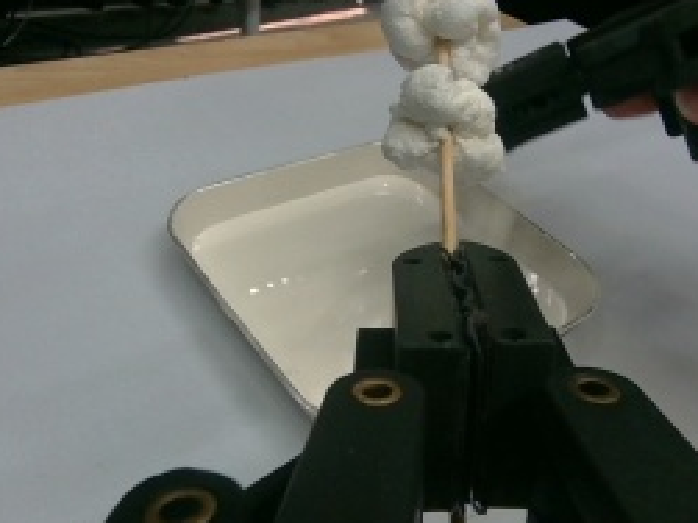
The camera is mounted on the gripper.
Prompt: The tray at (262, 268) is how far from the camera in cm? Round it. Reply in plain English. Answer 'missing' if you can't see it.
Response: Around 27 cm.

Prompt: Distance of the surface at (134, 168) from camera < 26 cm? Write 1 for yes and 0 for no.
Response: 0

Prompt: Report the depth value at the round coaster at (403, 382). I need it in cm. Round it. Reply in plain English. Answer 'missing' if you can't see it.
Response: missing

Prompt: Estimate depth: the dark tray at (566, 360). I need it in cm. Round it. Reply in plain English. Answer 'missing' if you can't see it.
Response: missing

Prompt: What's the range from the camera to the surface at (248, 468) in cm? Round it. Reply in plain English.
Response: It's about 20 cm away.

